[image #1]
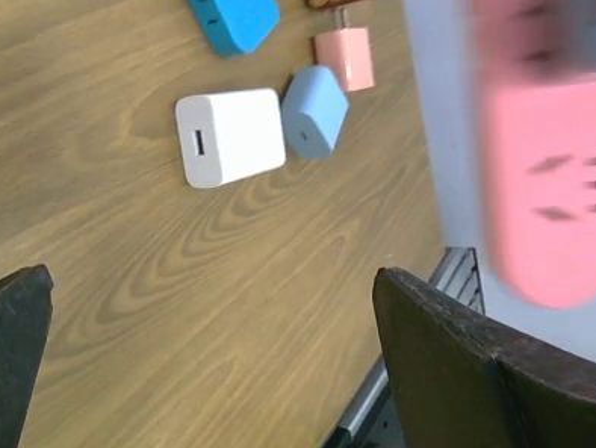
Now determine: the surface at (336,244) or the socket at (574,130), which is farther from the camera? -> The surface at (336,244) lies farther out.
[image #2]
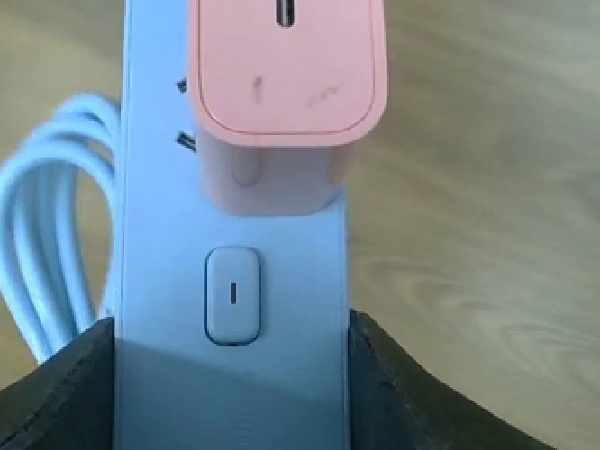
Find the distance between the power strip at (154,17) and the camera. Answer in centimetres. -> Estimated at 14 cm.
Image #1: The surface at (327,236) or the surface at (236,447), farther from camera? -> The surface at (327,236) is farther.
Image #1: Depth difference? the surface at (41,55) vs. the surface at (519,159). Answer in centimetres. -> Approximately 7 cm.
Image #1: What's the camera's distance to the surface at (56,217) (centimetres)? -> It's roughly 24 cm from the lens.
